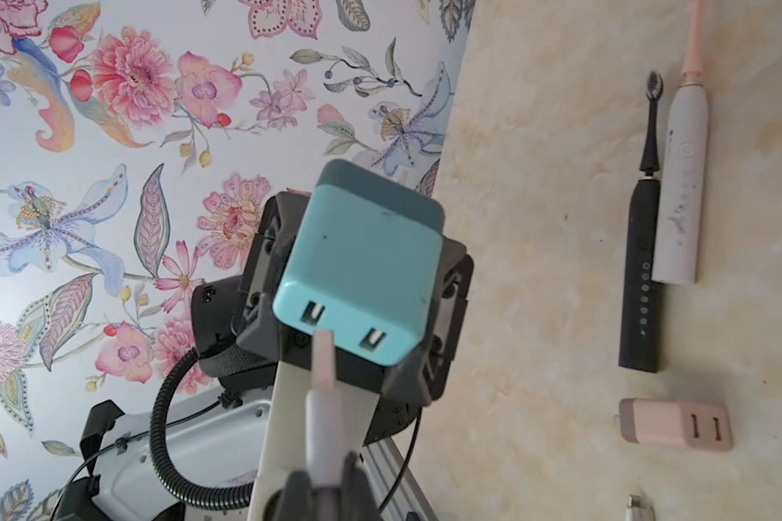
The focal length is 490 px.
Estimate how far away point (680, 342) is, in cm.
34.5
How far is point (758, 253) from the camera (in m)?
0.31
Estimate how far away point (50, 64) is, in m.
0.70
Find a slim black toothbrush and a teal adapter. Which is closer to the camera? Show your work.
Slim black toothbrush: pixel (641, 320), depth ≈ 35.6 cm
Teal adapter: pixel (363, 262), depth ≈ 13.1 cm
Compare the depths: 13.1 < 35.6
Closer: teal adapter
